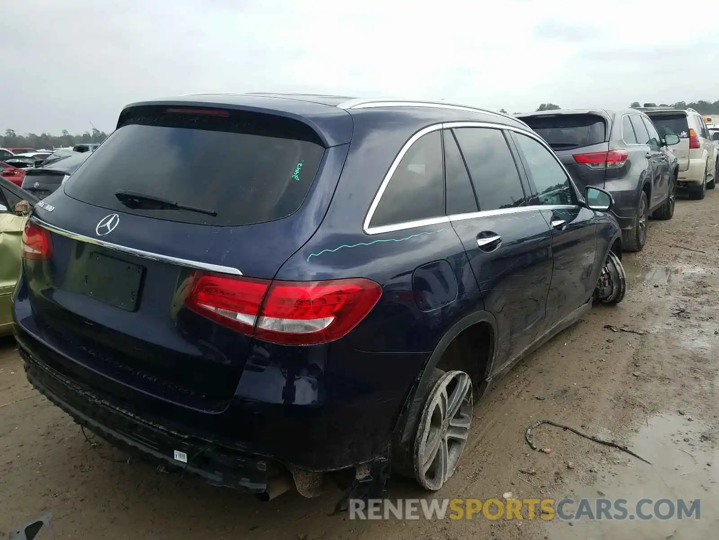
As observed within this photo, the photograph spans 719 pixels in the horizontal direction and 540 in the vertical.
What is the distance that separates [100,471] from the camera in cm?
284

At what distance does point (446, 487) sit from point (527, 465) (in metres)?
0.49

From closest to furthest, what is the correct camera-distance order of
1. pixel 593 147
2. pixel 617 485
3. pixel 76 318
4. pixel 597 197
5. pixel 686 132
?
1. pixel 76 318
2. pixel 617 485
3. pixel 597 197
4. pixel 593 147
5. pixel 686 132

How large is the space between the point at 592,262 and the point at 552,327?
81 cm

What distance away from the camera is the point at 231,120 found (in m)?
2.28

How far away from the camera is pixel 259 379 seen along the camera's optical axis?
1.88 metres

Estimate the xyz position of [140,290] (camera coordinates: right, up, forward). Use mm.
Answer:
(-825, -77, 2070)

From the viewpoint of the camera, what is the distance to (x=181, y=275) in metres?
1.97

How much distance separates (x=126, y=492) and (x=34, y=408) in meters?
1.25

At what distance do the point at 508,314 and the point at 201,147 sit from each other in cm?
181

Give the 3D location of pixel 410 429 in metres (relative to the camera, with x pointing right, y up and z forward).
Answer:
(0.22, -0.68, 2.36)

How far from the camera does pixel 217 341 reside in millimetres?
1917

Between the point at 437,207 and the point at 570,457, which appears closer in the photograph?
the point at 437,207

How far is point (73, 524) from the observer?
2.46 metres

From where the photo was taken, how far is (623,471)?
288 cm

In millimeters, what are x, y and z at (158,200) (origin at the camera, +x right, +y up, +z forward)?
(-804, 278, 2199)

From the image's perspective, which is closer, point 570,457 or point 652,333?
point 570,457

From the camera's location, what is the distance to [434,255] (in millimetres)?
2342

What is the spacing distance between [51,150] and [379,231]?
1500 inches

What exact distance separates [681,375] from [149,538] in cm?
364

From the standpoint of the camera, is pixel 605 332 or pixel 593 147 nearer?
pixel 605 332

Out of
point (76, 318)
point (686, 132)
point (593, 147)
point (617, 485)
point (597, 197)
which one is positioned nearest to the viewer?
point (76, 318)

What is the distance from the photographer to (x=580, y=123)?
6789 millimetres
